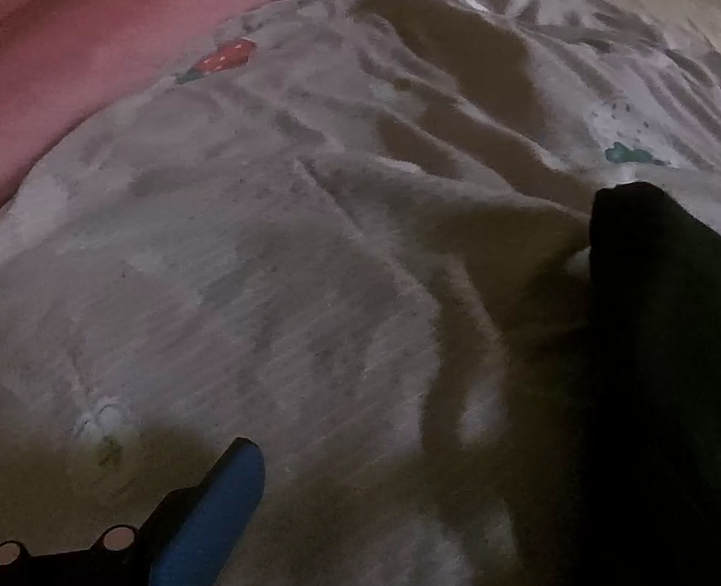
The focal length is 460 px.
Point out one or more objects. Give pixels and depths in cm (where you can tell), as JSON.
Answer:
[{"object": "pink blanket", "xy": [76, 31]}, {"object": "white bed cover", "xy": [299, 262], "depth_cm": 16.0}]

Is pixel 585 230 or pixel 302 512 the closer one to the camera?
pixel 302 512

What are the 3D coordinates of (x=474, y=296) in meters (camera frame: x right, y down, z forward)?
(0.036, 0.001, 0.143)

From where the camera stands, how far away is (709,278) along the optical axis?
107 millimetres

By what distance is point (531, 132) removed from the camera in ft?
0.678

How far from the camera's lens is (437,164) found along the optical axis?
194mm

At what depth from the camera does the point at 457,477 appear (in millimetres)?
116

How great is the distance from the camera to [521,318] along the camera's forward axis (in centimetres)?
13.9

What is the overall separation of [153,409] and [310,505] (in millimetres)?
60

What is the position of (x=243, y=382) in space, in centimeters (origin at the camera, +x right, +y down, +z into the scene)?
(-3.7, 2.7, 13.8)

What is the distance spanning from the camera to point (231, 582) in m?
0.104

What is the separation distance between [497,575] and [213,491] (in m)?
0.075

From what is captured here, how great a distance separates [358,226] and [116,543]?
127 mm

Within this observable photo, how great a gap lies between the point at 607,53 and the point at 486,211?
8.87 inches

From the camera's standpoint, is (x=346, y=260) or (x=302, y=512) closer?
(x=302, y=512)

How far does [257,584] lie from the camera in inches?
4.06

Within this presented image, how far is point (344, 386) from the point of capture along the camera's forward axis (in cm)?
13.4

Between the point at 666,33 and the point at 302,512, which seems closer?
the point at 302,512
